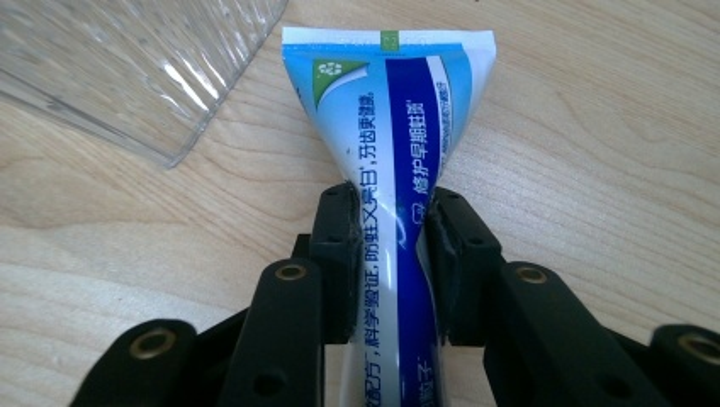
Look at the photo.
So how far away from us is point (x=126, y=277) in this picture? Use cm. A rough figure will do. approx. 12 cm
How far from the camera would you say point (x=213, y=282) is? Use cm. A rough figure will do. approx. 12 cm
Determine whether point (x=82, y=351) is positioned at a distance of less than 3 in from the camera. no
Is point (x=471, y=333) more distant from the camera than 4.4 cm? yes
